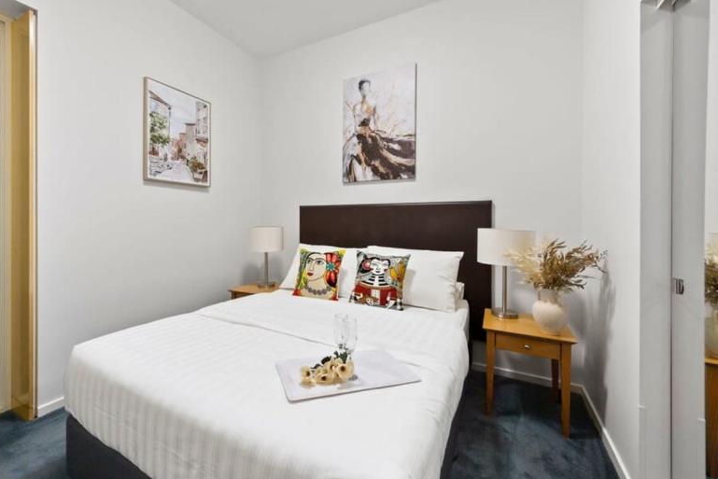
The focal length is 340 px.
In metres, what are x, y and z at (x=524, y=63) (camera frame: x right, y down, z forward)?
(1.18, -1.28, 2.54)

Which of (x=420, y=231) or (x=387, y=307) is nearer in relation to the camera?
(x=387, y=307)

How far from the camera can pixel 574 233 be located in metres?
2.49

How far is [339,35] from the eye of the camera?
3.16m

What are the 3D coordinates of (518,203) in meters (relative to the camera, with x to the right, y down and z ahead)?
(1.15, -0.28, 2.61)

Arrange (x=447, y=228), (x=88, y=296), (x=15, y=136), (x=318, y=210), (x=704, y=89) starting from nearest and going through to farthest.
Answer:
1. (x=704, y=89)
2. (x=15, y=136)
3. (x=88, y=296)
4. (x=447, y=228)
5. (x=318, y=210)

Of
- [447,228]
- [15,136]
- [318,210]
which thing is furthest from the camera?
[318,210]

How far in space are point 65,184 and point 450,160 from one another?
2.69 m

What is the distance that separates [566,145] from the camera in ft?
8.10

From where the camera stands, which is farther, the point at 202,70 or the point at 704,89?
the point at 202,70

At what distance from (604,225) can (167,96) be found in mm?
3110

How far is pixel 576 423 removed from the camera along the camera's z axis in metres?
2.14

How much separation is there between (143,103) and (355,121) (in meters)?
1.73

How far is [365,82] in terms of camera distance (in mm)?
3027

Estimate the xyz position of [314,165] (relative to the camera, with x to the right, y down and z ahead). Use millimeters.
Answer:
(-468, -744, 3350)

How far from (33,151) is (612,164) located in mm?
3112

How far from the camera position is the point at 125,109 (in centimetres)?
229

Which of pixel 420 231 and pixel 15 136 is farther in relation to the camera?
pixel 420 231

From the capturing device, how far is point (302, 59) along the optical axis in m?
3.36

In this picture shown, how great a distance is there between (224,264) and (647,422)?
3061 mm

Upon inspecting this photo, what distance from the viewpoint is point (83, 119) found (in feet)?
6.70

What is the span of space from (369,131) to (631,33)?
1866 mm

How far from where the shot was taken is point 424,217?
9.32 ft
